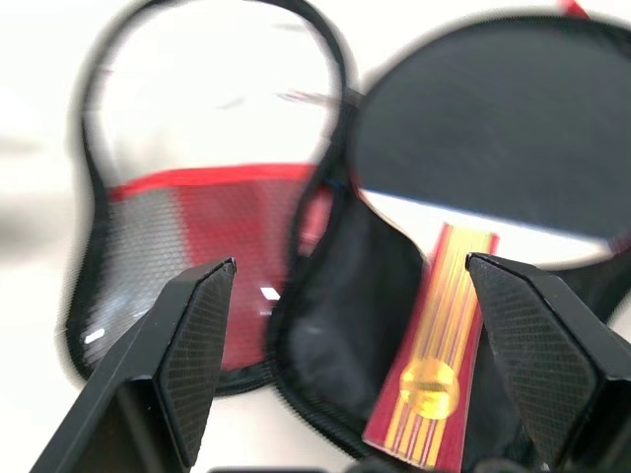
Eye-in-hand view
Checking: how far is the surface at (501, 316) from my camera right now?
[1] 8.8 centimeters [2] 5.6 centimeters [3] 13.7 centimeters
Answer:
1
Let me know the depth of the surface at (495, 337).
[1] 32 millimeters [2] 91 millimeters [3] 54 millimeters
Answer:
2
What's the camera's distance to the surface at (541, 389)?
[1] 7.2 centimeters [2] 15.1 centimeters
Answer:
1
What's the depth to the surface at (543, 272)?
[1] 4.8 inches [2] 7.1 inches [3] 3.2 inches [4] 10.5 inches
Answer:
3
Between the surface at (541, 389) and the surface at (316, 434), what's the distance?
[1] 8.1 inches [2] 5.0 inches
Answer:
2
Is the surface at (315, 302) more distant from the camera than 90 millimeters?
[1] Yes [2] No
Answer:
1
